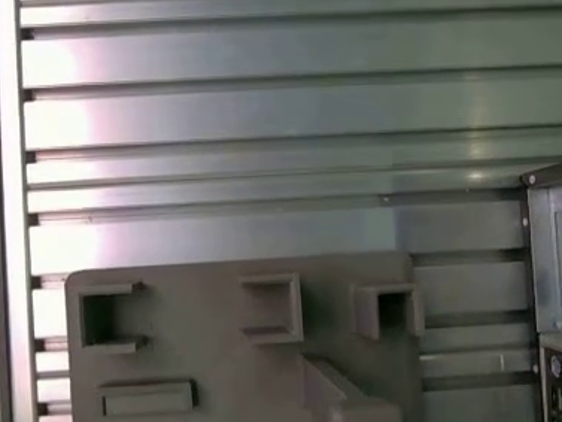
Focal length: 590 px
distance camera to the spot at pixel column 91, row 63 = 37.2 cm
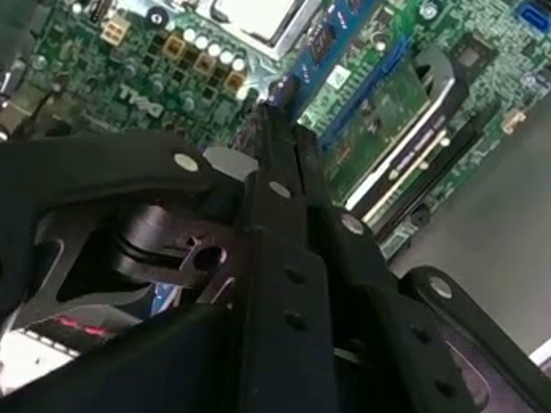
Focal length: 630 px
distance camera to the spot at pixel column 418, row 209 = 37.8 cm
